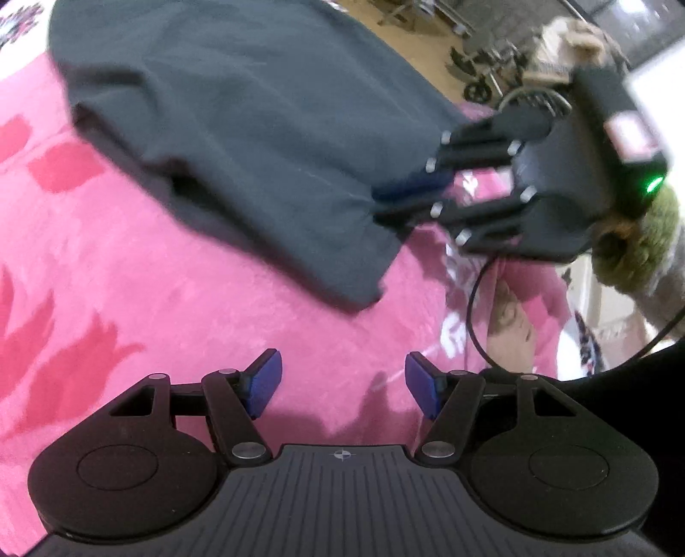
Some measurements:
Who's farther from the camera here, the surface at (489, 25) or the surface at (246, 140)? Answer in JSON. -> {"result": "surface at (489, 25)"}
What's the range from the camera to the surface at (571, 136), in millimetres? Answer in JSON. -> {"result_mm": 159}
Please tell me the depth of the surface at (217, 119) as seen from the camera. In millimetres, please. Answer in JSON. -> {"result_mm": 180}
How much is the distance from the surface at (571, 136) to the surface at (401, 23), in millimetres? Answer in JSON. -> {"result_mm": 2094}
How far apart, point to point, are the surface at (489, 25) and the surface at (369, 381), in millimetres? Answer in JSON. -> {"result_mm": 3016}
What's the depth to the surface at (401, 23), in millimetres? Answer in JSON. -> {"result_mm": 1535}
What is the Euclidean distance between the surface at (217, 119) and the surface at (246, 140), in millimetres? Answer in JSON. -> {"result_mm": 26}
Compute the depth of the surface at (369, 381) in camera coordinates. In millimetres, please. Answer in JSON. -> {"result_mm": 185}
